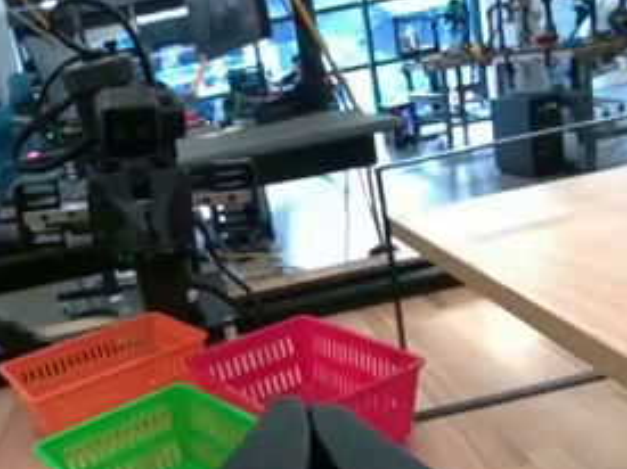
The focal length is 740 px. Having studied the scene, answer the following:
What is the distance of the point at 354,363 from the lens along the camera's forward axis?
0.551m

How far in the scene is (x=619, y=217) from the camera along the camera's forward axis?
0.412 m

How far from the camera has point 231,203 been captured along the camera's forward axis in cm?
59.6

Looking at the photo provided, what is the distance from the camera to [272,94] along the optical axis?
5.656 ft

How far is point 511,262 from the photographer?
36.3 cm

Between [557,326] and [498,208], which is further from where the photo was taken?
[498,208]

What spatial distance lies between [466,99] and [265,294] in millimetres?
3717

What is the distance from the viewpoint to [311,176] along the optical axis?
130.4 cm

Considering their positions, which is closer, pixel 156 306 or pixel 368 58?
pixel 156 306

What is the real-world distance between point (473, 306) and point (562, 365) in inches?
6.66

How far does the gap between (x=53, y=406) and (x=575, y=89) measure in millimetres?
3969

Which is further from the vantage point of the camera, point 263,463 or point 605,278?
point 605,278

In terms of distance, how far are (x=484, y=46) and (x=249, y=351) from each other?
3.946 metres

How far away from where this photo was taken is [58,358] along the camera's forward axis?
618 millimetres

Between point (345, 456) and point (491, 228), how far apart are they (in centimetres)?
35.8

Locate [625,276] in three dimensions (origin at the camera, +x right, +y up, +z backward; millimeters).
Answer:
(129, -18, -320)

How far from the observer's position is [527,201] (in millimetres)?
479

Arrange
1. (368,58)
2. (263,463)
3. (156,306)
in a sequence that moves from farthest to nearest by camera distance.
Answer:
(368,58) > (156,306) > (263,463)

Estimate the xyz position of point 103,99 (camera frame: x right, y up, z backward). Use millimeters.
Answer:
(-157, 100, -546)

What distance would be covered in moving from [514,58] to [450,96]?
1.253 feet

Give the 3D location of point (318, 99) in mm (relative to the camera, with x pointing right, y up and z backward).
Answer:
(4, 299, -1692)

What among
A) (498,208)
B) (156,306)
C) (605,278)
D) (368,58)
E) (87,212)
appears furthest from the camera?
(368,58)

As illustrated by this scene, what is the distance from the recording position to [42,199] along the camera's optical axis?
57.5cm
